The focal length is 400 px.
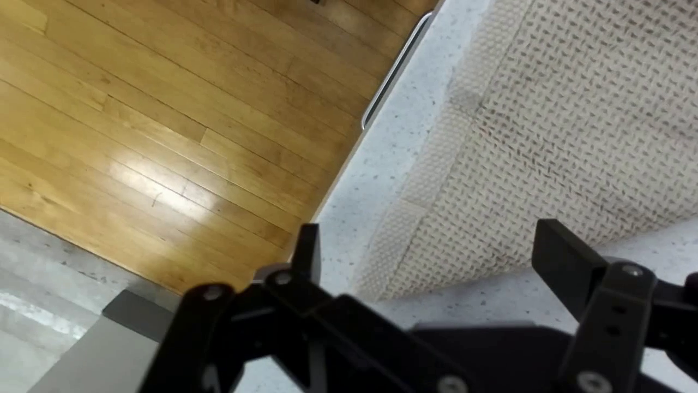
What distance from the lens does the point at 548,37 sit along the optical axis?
180 millimetres

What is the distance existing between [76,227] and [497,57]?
57.69 inches

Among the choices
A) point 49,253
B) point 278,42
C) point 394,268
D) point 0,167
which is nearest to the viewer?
point 394,268

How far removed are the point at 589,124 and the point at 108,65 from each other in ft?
3.965

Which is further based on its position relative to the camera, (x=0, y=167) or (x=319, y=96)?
(x=0, y=167)

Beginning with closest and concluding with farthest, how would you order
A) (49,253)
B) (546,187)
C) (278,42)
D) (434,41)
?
(434,41) → (546,187) → (278,42) → (49,253)

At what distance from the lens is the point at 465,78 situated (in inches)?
7.43

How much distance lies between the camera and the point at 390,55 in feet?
3.275

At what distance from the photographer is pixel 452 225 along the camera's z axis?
0.712 feet

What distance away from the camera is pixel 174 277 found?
4.333ft

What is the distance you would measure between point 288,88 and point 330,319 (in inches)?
40.25

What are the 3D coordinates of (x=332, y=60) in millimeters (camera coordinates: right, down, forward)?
(-52, -334, 1015)

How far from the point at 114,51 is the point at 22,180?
1.781 ft

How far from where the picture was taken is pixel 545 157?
0.655ft

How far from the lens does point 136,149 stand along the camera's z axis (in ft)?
3.803

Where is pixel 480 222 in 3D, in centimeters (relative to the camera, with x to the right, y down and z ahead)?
(6.9, 1.6, 21.4)

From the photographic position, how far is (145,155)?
3.819 ft

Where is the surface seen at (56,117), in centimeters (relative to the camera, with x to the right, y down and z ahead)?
(-84.7, -21.4, 114.0)

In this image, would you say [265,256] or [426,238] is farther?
[265,256]

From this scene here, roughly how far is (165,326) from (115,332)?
146 millimetres

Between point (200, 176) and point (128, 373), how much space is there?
59.1 cm

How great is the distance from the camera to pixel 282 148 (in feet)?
3.663
